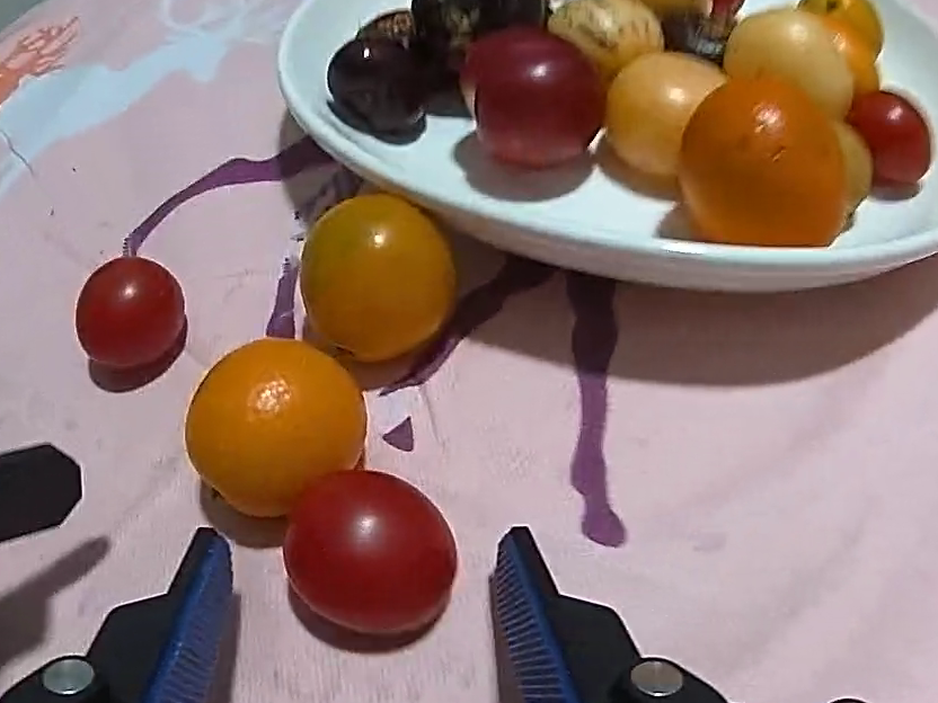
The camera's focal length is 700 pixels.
how far away is the red tomato at (369,552) from the camera in this shot
Measure in mm.
The depth is 117 millimeters.
how far away is the orange at (275,426) from the camera in this shot
Measure in mm.
The depth is 129 millimeters.
how far away is the table at (814,505) from the camera in this shot
Measure in mm.
The depth is 123 millimeters.
